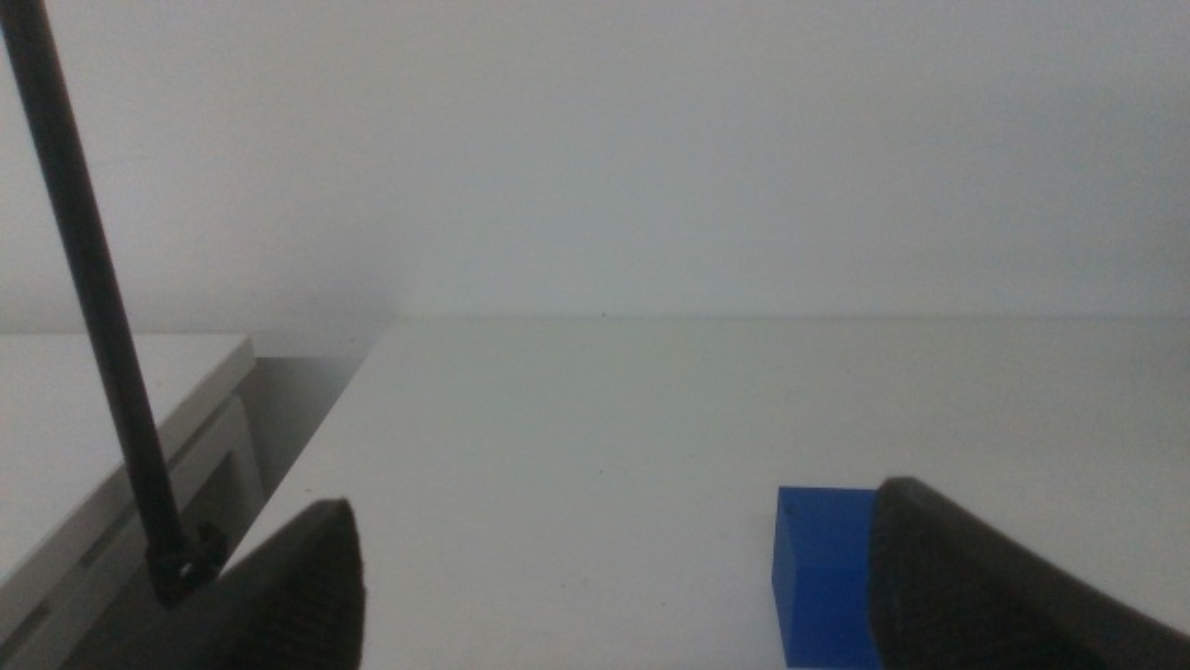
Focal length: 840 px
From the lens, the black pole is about 37.0 centimetres away.
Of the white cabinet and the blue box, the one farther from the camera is the white cabinet.
